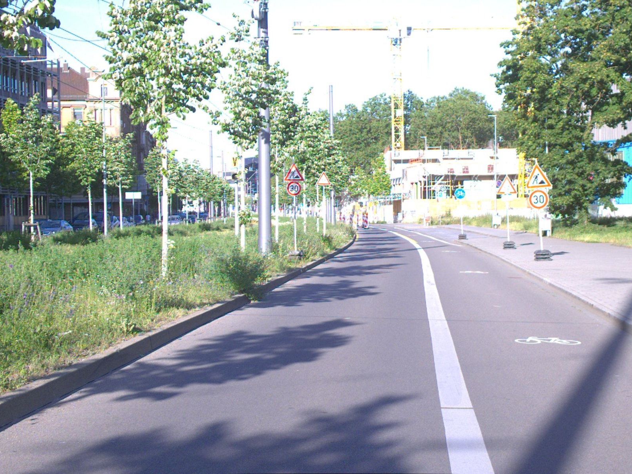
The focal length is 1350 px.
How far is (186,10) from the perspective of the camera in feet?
74.3

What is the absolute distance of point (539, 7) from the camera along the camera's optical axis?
7353 centimetres

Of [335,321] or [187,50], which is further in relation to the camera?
[187,50]

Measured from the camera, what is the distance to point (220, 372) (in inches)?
506

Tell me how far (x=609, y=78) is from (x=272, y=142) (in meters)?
30.3

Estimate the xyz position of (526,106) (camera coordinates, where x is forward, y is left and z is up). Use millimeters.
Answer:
(76919, -11978, 7364)

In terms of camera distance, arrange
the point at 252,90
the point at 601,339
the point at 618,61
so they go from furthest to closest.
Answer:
the point at 618,61 → the point at 252,90 → the point at 601,339

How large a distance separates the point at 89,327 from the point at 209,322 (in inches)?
131

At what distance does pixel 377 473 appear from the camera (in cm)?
811

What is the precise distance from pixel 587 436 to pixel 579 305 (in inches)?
533

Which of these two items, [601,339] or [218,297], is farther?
[218,297]

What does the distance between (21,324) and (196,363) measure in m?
1.90

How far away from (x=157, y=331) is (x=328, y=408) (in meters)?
4.79

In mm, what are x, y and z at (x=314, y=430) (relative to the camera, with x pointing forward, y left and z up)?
(9567, 13, -1358)

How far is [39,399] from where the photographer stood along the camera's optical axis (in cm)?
1015

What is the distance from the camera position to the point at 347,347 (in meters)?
15.2

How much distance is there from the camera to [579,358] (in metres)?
14.5

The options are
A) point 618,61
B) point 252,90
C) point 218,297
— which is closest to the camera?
point 218,297

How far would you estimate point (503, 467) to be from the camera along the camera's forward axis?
825 centimetres

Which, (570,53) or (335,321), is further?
(570,53)

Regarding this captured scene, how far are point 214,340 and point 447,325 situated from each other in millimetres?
4092

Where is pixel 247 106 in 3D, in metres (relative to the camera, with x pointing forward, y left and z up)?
(32.63, 1.66, 3.14)

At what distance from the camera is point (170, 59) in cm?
2230
